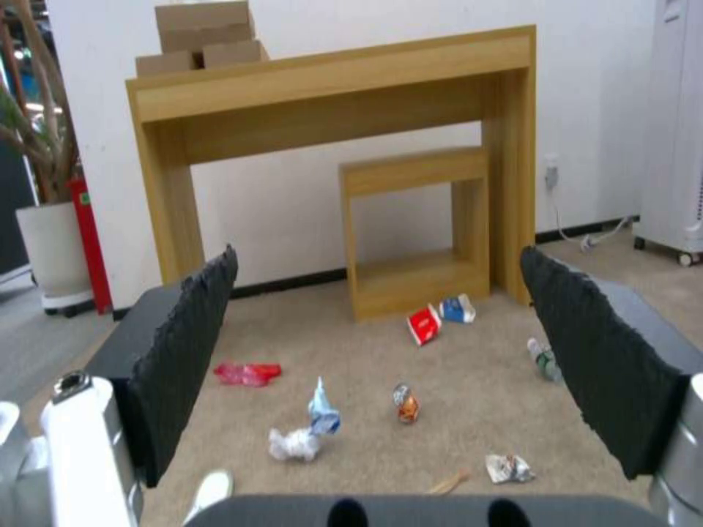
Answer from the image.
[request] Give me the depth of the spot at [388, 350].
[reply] 48.2 in
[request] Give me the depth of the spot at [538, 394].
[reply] 36.9 in
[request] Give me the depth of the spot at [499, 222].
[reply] 58.4 in
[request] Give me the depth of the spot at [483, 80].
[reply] 58.6 in
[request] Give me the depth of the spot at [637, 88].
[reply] 74.4 in
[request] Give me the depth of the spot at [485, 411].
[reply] 35.8 in
